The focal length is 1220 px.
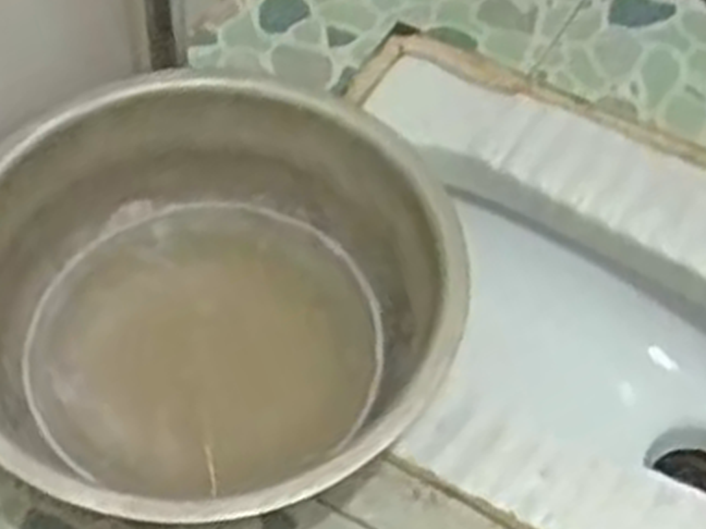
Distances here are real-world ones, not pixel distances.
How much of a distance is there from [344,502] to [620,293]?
345 mm

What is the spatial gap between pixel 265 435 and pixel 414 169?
21.6 cm

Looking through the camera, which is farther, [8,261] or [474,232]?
[474,232]

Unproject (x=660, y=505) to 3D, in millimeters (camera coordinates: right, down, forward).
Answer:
(209, 167, 866)

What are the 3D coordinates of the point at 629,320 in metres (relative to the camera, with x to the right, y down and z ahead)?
(0.226, 0.049, 1.063)

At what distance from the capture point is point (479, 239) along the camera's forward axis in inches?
43.11

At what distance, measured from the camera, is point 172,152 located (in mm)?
934

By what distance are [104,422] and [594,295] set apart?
443 millimetres

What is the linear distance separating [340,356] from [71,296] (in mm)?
207

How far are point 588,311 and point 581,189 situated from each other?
105mm

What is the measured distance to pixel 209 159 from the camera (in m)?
0.939

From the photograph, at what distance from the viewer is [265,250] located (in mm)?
936

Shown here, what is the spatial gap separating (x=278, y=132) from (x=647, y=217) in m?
0.320

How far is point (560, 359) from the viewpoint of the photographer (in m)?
1.092

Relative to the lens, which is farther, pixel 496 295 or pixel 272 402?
pixel 496 295

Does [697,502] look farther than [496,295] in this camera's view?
No

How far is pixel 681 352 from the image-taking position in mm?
1052

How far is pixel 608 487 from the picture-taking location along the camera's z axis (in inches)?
34.18

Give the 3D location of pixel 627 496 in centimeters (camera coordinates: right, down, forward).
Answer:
(18.6, 16.0, 86.5)

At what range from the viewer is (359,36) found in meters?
1.126

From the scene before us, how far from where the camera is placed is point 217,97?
91.2 centimetres
